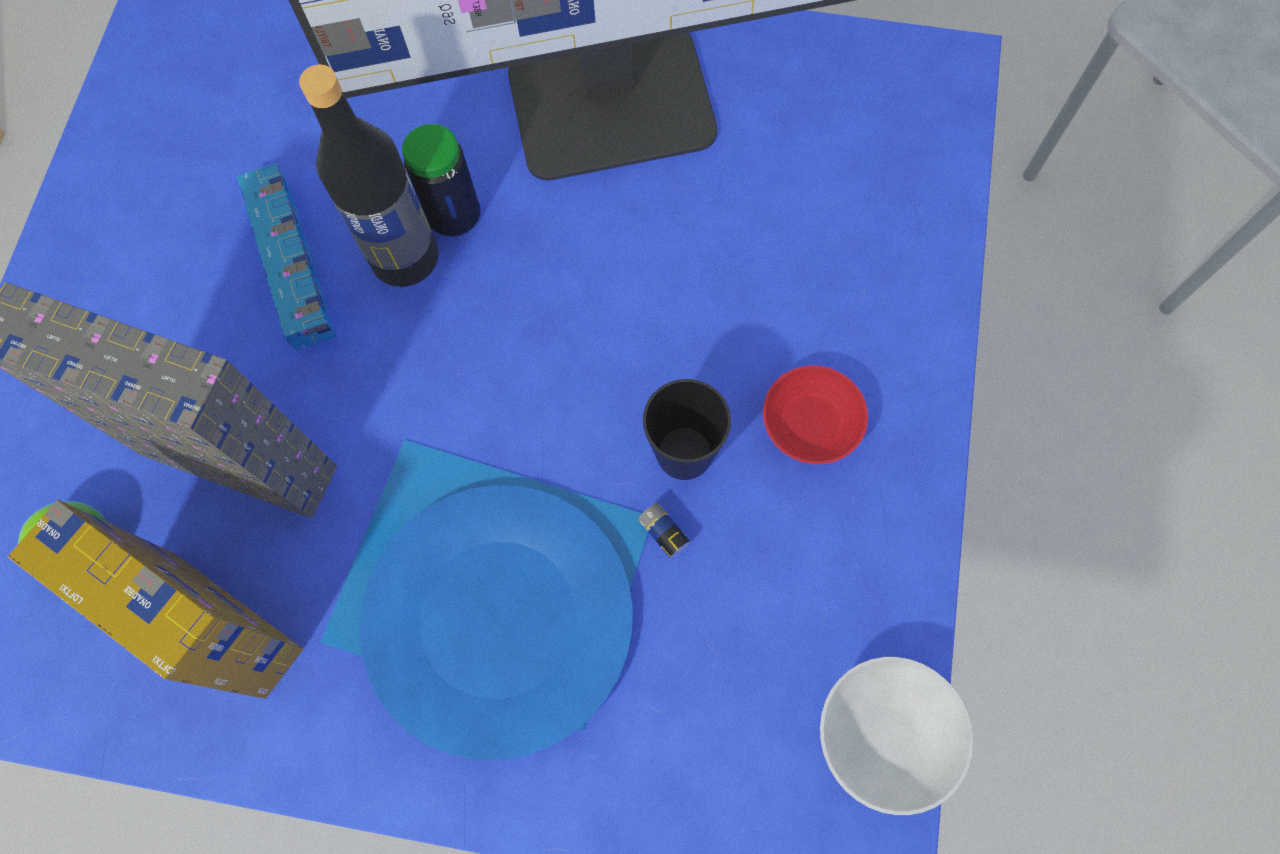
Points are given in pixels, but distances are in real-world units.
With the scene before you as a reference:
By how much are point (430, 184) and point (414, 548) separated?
0.362 m

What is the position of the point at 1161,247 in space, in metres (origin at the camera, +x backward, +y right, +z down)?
(-2.063, 1.044, -0.359)

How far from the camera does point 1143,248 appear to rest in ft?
6.770

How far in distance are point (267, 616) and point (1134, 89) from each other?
2046 mm

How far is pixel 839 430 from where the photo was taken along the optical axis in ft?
3.449

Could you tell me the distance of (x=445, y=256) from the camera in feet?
3.705

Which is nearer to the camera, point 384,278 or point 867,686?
point 867,686

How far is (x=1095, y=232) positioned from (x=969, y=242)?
44.19 inches

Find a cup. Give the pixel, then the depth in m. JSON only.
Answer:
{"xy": [686, 426], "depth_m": 1.053}

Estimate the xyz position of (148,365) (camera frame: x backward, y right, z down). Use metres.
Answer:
(-0.784, -0.374, -0.047)

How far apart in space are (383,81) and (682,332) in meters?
0.403

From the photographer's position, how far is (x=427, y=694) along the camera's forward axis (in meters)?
0.967

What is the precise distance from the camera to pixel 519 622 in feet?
3.258

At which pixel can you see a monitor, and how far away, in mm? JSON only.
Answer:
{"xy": [555, 93], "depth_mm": 1183}

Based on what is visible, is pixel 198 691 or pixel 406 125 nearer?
pixel 198 691

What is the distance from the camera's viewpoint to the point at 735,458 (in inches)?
41.29

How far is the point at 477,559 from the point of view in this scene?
1014 millimetres

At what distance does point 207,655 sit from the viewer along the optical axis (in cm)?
82.2

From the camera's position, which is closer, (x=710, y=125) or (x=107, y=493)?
(x=107, y=493)
